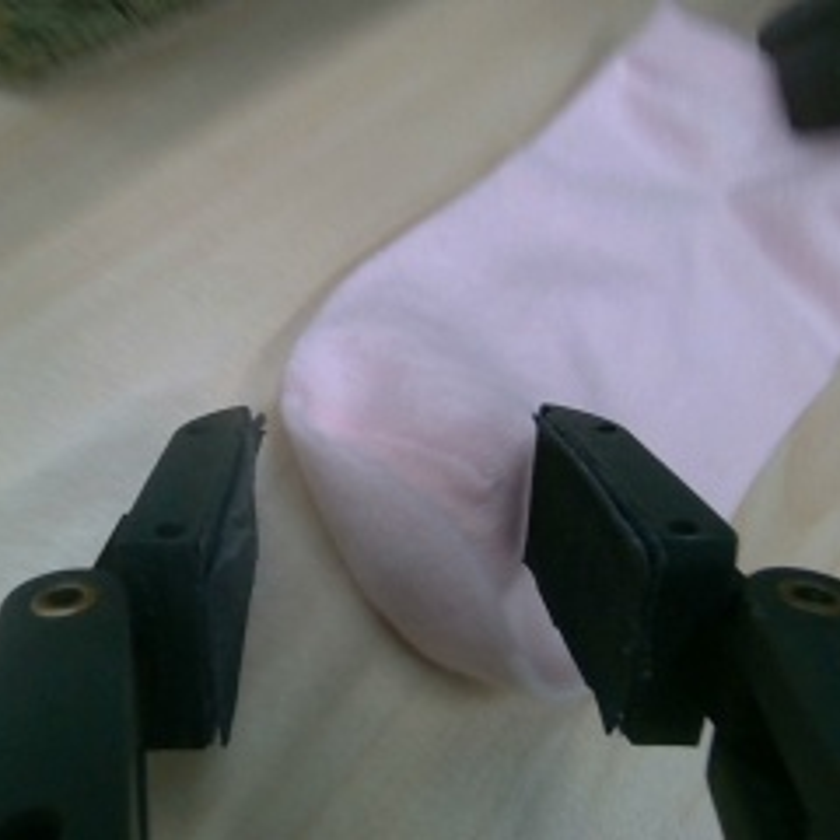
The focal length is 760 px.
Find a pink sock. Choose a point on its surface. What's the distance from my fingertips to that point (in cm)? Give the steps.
Where the fingertips would meet: pixel (388, 470), depth: about 11.4 cm
Pink sock: pixel (649, 285), depth: about 14.9 cm
Forward = object depth - fingertip depth = 14.9 - 11.4 = 3.5 cm
Right of the fingertips: about 5.4 cm
Down from the fingertips: about -3.4 cm
Straight-line distance = sqrt(forward^2 + right^2 + down^2) = sqrt(3.5^2 + 5.4^2 + (-3.4)^2) = 7.3 cm
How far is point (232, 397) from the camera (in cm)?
12.2
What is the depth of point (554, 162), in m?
0.163
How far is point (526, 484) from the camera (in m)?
0.100
